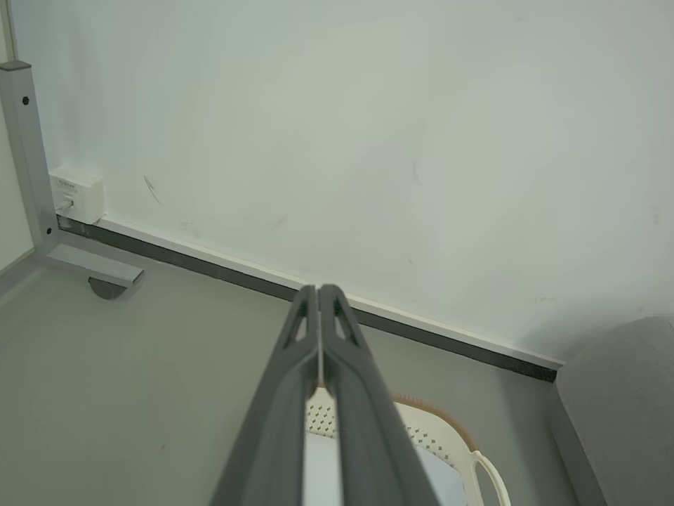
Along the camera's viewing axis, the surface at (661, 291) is 0.707 m out.
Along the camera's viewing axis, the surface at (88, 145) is 0.634 m out.
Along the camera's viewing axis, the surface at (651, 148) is 0.570 m out.
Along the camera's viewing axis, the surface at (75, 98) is 0.588 m out.
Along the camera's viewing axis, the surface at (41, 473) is 0.385 m out.
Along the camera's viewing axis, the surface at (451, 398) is 0.726 m out.
